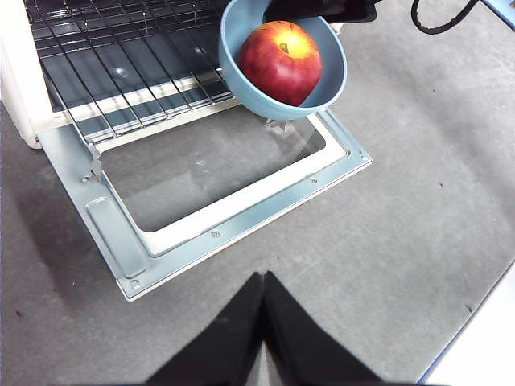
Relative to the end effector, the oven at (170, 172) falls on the left.
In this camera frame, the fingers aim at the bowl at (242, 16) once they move up.
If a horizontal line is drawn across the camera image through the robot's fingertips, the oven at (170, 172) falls above it.
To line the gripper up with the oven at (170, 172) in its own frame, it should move 0.10 metres left and 0.04 metres down.
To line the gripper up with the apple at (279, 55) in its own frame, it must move 0.07 metres up.
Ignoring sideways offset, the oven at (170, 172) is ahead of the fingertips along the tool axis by 0.26 metres.
